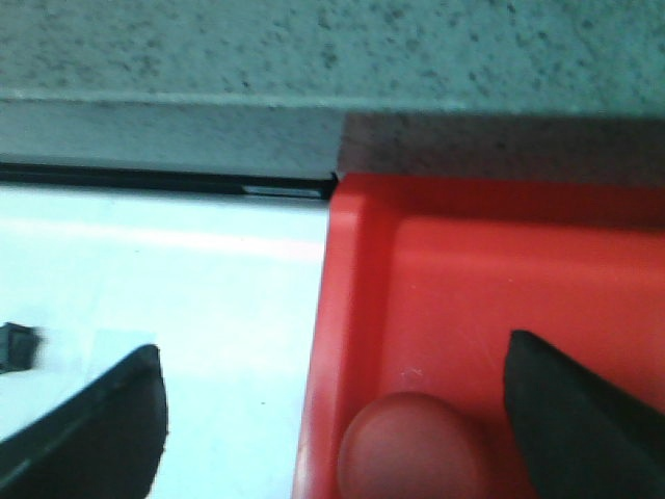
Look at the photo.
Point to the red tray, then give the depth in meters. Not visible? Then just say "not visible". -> x=488, y=260, 0.22 metres
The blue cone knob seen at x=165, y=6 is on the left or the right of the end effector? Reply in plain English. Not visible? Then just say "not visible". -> not visible
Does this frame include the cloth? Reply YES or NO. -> NO
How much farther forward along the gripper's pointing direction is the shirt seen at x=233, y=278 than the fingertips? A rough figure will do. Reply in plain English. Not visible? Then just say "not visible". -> not visible
